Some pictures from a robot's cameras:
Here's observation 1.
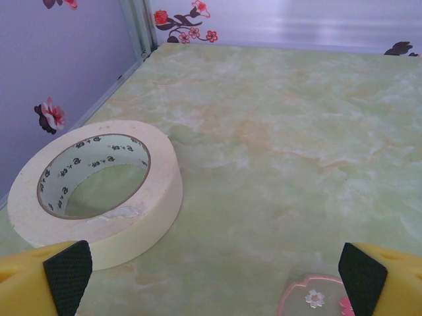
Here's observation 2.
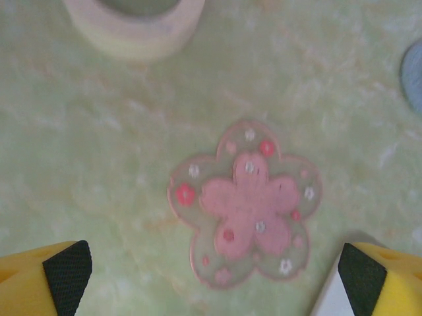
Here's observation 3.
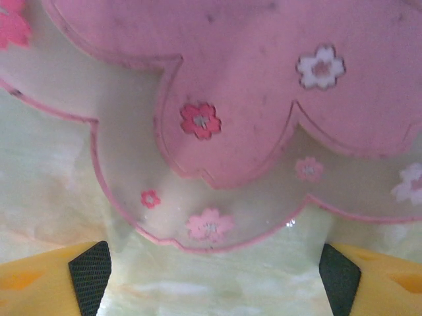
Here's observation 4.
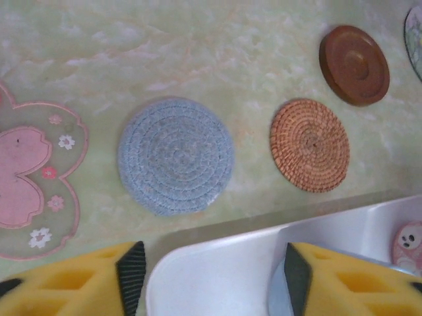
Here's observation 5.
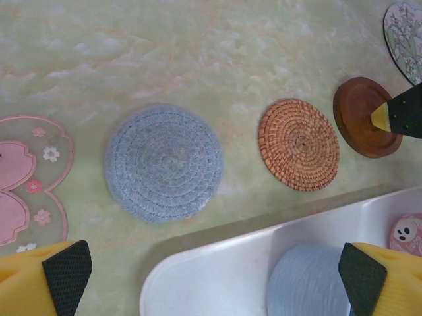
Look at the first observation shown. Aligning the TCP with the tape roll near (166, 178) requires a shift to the left.
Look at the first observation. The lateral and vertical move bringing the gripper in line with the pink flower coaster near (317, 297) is 60 millimetres right and 72 millimetres down.
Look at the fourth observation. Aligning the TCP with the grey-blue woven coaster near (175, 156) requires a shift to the left.
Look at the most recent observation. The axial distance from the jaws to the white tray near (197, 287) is 67 millimetres.
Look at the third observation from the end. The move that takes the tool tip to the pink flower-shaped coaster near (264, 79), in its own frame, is 12 millimetres right, 58 millimetres up and 3 millimetres back.
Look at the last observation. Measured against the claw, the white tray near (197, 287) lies left.
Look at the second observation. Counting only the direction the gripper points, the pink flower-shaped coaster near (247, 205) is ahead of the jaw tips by 124 millimetres.
